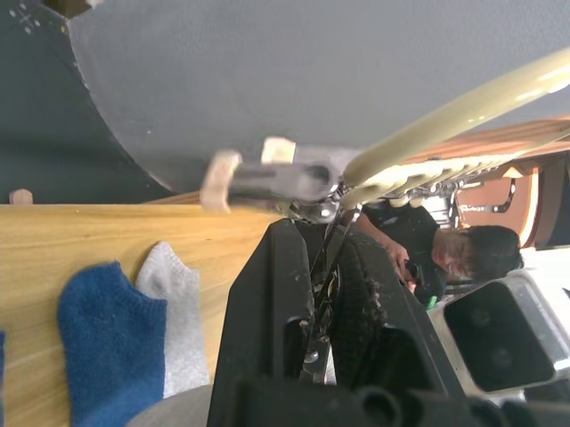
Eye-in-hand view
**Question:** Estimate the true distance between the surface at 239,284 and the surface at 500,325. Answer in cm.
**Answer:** around 11.8 cm

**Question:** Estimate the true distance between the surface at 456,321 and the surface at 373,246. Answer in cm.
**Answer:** around 10.3 cm

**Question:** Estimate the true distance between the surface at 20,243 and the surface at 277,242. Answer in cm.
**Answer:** around 26.8 cm

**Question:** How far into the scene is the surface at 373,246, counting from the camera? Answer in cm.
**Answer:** around 8.0 cm

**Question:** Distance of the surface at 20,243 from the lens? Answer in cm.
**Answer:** around 25.8 cm

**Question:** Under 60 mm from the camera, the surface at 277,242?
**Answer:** no

